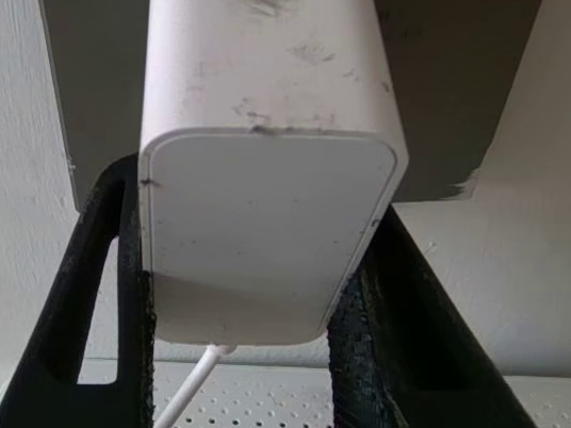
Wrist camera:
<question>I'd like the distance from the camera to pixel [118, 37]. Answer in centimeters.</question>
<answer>approx. 12.8 centimeters</answer>
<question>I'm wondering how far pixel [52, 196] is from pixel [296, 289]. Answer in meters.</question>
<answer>approx. 0.088 meters</answer>
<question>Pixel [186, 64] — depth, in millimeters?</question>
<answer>approx. 84 millimeters</answer>
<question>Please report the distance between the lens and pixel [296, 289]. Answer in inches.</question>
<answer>approx. 4.2 inches</answer>
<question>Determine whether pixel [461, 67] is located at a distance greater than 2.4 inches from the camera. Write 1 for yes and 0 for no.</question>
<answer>1</answer>
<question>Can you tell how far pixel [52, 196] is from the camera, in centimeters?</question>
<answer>approx. 16.8 centimeters</answer>
